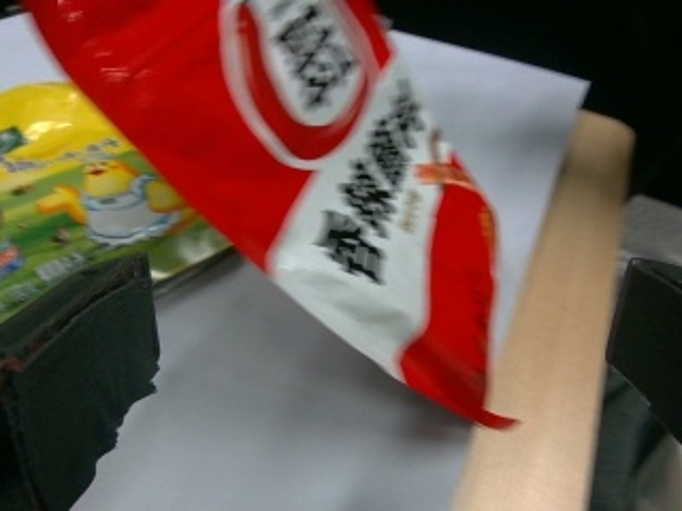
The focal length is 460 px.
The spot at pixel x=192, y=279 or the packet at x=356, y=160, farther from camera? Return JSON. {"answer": "spot at pixel x=192, y=279"}
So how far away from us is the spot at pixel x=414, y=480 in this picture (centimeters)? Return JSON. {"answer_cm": 17.2}
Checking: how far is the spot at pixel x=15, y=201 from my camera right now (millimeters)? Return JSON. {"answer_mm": 223}
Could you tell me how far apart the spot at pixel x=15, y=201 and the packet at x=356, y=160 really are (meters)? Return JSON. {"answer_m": 0.171}
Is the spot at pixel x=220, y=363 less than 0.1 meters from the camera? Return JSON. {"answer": false}
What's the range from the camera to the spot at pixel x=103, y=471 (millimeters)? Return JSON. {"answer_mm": 162}
